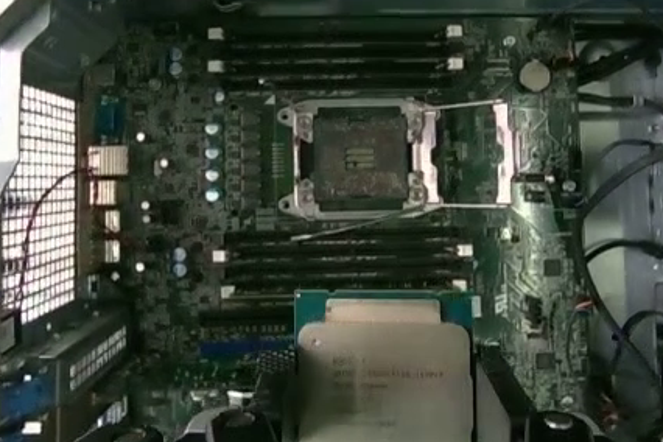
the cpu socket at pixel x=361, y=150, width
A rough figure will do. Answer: 86 millimeters.
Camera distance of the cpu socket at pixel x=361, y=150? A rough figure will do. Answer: 389 millimeters.
